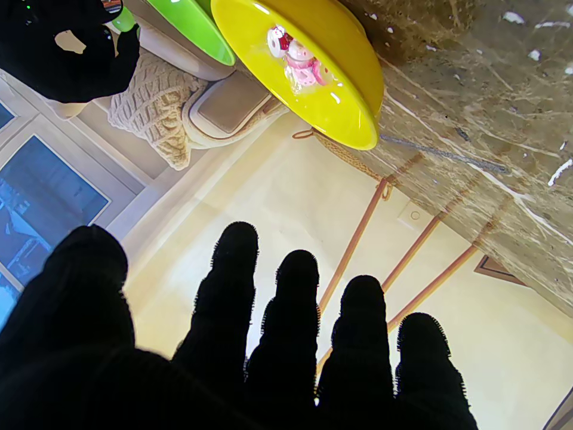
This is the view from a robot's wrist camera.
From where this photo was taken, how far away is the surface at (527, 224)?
30.2 cm
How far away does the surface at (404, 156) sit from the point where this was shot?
36.5 cm
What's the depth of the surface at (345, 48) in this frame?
18.4 cm
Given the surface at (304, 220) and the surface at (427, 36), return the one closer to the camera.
the surface at (427, 36)
